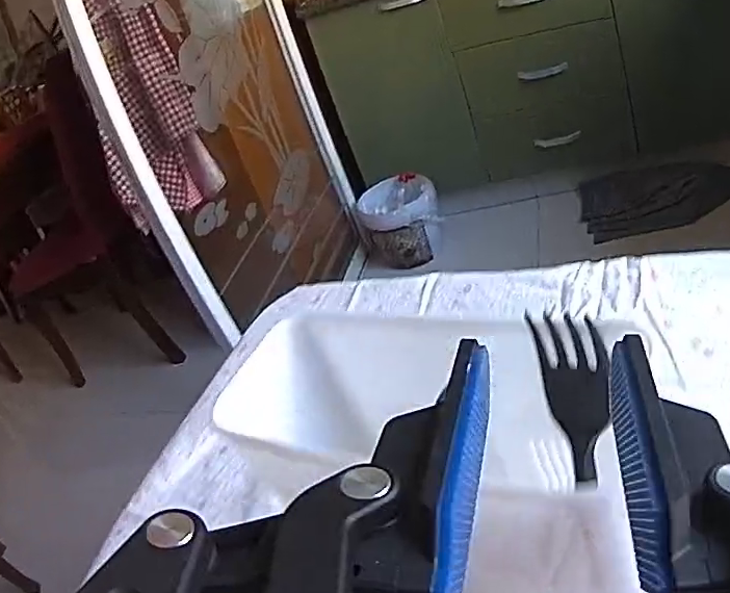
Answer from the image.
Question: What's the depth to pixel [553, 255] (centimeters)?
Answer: Relative to the camera, pixel [553, 255] sits at a depth of 168.7 cm.

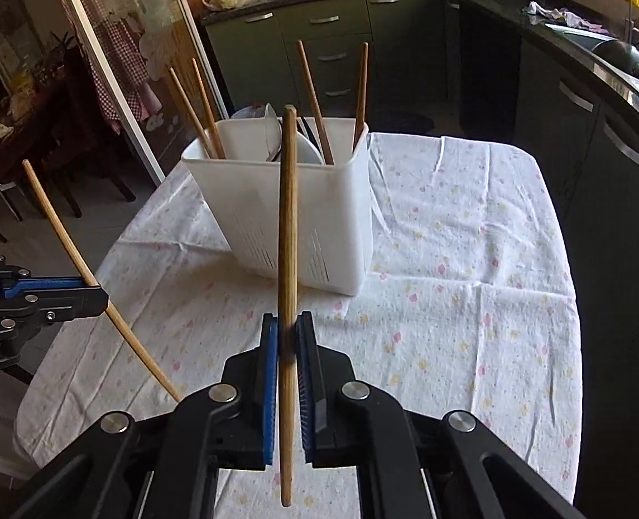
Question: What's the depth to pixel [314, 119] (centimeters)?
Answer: Relative to the camera, pixel [314, 119] sits at a depth of 25.5 cm.

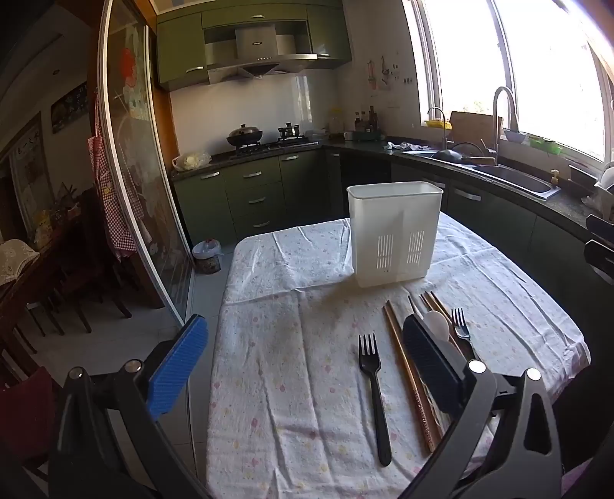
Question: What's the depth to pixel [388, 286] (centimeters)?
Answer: Relative to the camera, pixel [388, 286] sits at a depth of 37.6 cm.

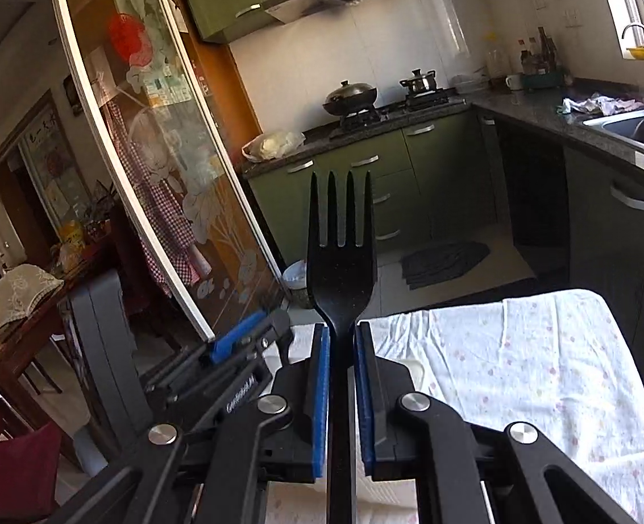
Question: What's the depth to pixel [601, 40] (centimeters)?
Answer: Relative to the camera, pixel [601, 40] sits at a depth of 86.8 cm.

